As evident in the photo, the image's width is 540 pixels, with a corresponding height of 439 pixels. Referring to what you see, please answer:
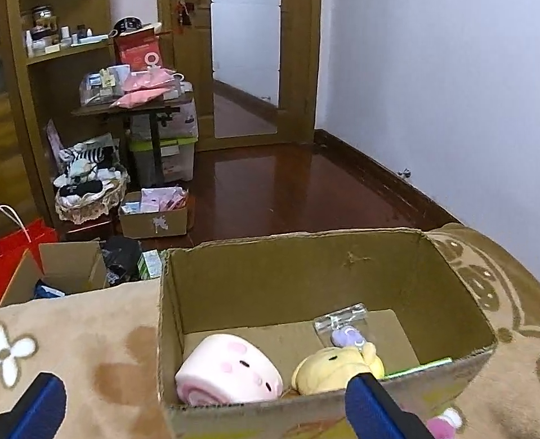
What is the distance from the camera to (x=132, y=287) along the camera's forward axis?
38.2 centimetres

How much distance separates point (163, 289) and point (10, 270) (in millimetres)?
660

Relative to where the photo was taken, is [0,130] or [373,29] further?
[373,29]

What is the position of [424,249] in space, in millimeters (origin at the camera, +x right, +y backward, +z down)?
(150, -312, 23)

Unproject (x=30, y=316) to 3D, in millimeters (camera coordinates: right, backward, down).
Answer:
(-272, -317, 104)

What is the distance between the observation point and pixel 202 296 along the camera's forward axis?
30.2 cm

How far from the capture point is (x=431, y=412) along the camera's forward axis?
243 millimetres

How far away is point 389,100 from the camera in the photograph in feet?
5.26

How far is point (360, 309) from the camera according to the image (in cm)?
35.2

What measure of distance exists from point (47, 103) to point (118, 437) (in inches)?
50.07

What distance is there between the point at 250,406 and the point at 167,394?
51 mm

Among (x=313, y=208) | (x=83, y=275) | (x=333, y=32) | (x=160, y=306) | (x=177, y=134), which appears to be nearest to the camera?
(x=160, y=306)

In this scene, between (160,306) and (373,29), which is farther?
(373,29)

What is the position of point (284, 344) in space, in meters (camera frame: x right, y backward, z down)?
(0.017, -0.325, 0.120)

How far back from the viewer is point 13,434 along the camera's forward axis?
0.05 metres

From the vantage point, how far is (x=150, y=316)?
34.2 cm

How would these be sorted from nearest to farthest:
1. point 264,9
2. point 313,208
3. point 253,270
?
point 253,270
point 313,208
point 264,9

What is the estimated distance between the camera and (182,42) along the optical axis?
61.90 inches

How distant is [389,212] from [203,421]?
1550 mm

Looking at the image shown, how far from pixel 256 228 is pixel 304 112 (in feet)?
3.45

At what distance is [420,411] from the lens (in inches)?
9.16

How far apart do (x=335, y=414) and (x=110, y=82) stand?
1.17m

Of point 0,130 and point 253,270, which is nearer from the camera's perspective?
point 253,270
